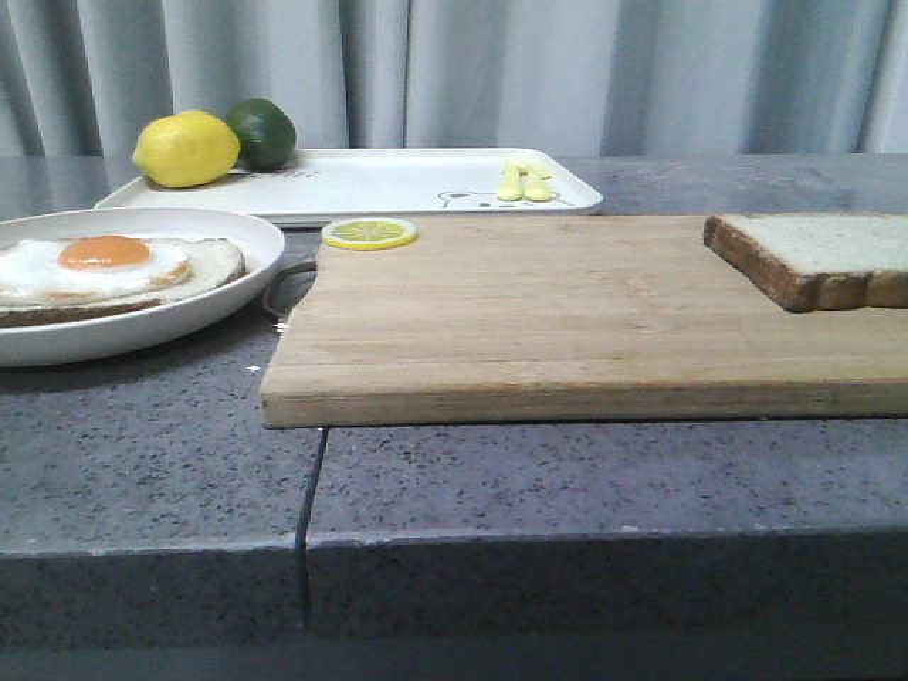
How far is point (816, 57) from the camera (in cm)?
81.8
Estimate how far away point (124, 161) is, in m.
0.80
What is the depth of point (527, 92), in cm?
81.9
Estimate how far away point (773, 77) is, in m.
0.87
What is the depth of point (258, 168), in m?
0.67
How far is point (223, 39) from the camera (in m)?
0.79
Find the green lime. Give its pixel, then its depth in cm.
(266, 135), 65.0 cm
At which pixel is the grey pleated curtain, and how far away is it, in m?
(80, 78), 0.852 m
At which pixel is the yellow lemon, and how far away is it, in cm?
(178, 149), 58.3 cm
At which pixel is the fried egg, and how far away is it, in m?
(74, 267), 0.339 m
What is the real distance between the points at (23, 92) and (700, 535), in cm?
90.2
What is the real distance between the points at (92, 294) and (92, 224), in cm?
13.7
